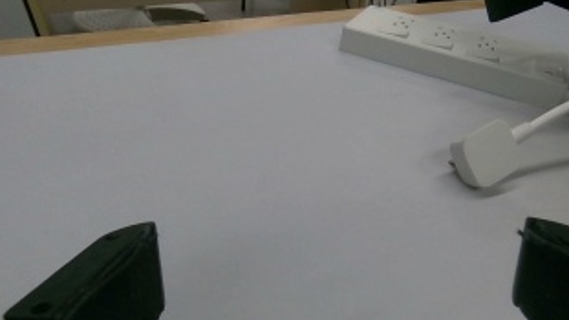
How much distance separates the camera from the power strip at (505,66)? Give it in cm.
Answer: Its depth is about 35.8cm.
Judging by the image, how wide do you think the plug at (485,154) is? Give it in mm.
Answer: Somewhere near 41mm.
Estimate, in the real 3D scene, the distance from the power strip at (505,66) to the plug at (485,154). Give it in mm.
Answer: 159mm or so.
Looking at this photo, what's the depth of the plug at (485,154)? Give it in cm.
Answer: 25.2cm.
